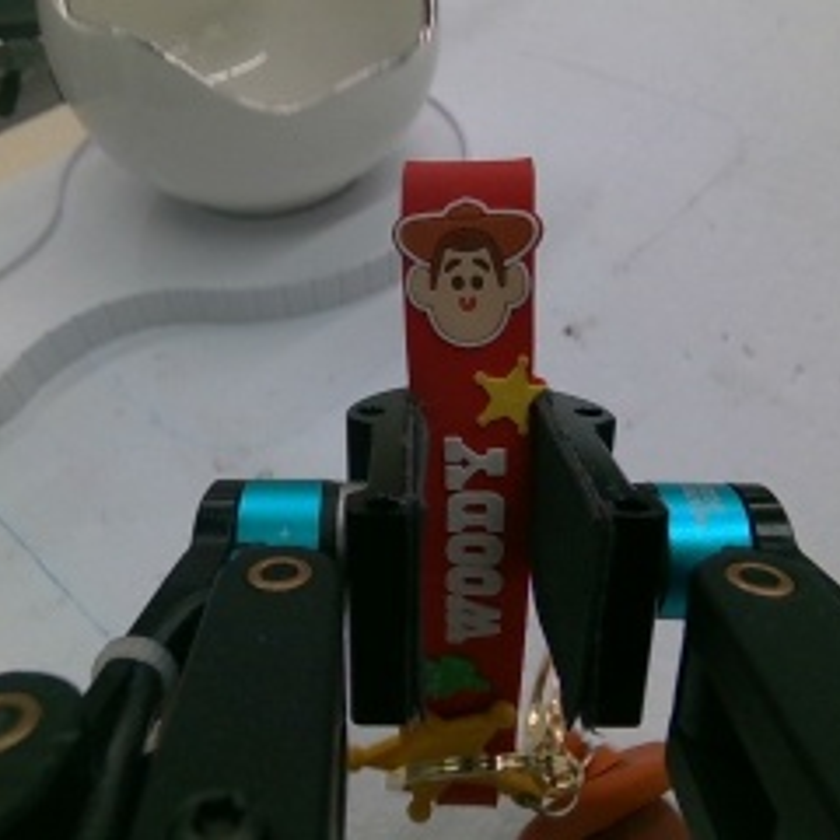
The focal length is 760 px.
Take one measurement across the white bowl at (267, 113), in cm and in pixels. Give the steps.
True size ≈ 11.6 cm
Edge pixels: (75, 106), (421, 106)
Size in pixels = 421 − 75 = 346 px
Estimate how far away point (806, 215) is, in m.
0.31
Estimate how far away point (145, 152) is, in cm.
24.6
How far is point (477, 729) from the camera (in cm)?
10.5
